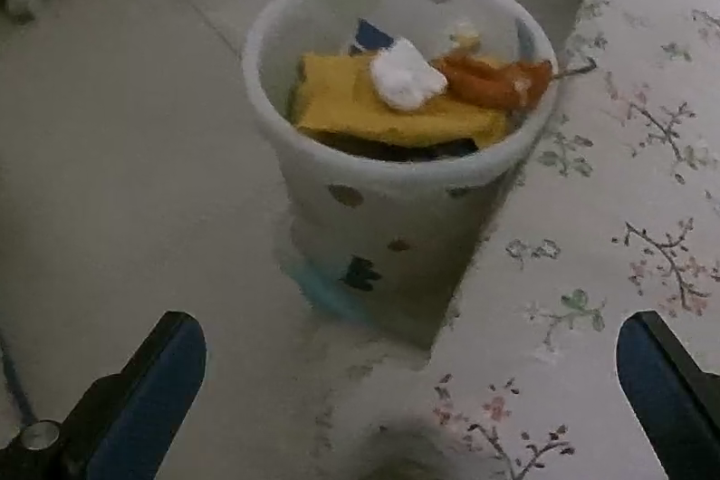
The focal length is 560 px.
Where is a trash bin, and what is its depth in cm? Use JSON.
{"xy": [332, 8], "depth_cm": 37.6}
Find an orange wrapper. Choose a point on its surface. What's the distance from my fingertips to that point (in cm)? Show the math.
Where the fingertips would meet: at (415, 310), depth ≈ 13.1 cm
Orange wrapper: at (491, 81), depth ≈ 30.5 cm
Forward = object depth - fingertip depth = 30.5 - 13.1 = 17.4 cm
Right of the fingertips ≈ 4.2 cm
Down from the fingertips ≈ -8.1 cm
Total distance = sqrt(forward^2 + right^2 + down^2) = sqrt(17.4^2 + 4.2^2 + (-8.1)^2) = 19.6 cm
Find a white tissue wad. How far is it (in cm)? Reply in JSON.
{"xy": [405, 81], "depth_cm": 29.1}
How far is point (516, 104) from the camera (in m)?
0.300
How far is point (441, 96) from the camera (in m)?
0.314
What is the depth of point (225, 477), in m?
0.442
